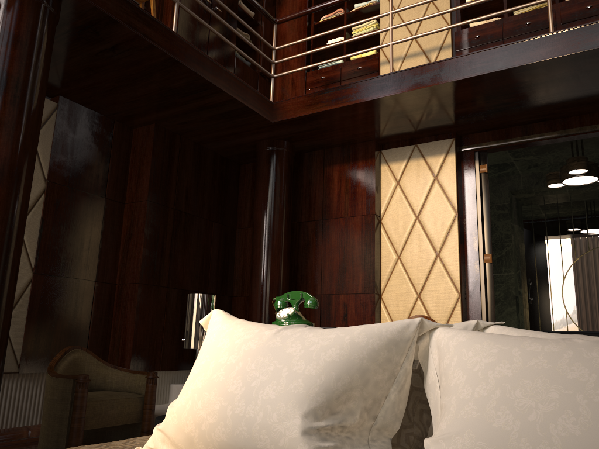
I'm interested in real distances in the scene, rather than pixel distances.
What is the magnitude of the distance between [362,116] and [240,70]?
146 centimetres

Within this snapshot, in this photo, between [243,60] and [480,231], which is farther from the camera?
[243,60]

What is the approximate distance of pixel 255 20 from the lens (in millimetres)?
4987

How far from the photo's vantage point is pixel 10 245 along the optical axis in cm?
221

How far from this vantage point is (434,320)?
3.59 metres

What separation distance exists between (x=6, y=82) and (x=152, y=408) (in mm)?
1835

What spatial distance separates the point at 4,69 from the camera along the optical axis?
2285 millimetres

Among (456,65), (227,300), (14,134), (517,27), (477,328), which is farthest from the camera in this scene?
(227,300)

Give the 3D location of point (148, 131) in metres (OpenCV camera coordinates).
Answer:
(-1.16, -0.71, 3.96)

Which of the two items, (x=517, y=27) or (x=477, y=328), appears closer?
(x=477, y=328)

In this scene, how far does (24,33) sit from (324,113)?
6.41ft

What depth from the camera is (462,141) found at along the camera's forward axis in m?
3.98

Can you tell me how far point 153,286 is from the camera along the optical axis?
12.4 ft

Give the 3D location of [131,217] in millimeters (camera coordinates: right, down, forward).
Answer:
(-1245, -50, 3855)

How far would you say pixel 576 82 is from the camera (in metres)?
3.14

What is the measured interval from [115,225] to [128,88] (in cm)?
103

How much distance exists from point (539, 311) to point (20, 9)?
489 cm

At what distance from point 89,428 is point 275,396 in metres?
2.21

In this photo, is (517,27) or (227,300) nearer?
(517,27)

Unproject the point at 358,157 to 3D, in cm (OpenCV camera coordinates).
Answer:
(47, -54, 418)

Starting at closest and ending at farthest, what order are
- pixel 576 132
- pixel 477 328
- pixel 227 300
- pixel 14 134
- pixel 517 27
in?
pixel 477 328
pixel 14 134
pixel 576 132
pixel 517 27
pixel 227 300

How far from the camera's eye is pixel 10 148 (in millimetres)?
2246

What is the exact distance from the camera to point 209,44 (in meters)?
4.28
